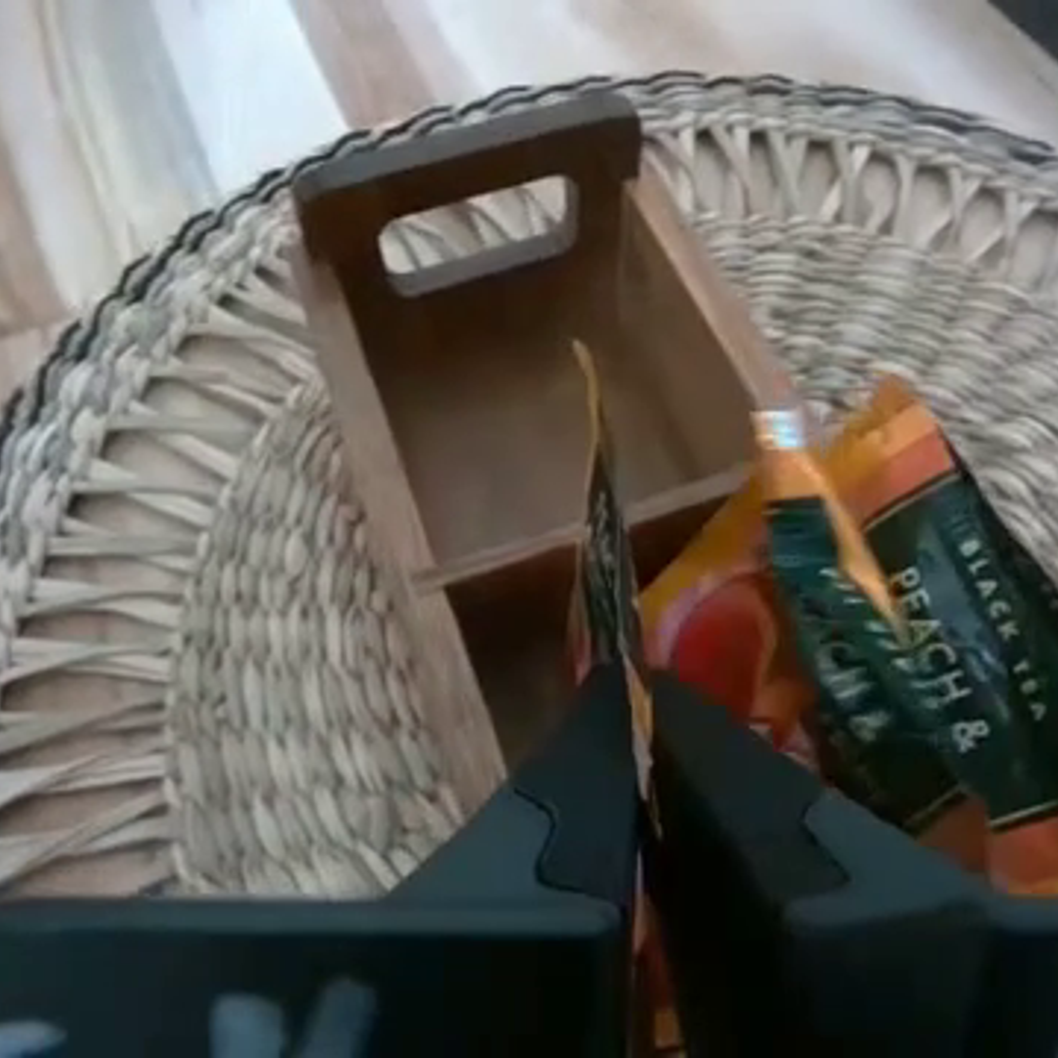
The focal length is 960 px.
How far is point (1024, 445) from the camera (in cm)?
22.6
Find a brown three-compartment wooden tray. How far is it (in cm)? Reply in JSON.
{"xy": [442, 339], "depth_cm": 22.0}
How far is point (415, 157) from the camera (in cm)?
18.5
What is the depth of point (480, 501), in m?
0.21
